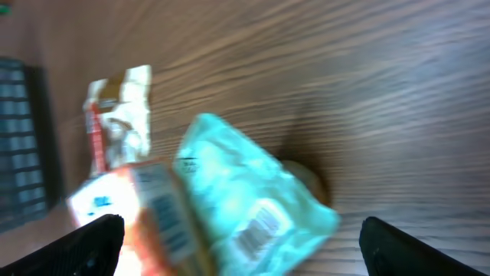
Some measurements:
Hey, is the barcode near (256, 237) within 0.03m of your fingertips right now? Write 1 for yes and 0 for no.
1
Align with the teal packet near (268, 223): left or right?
From what I can see, right.
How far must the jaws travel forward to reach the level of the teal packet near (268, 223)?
Close to 7mm.
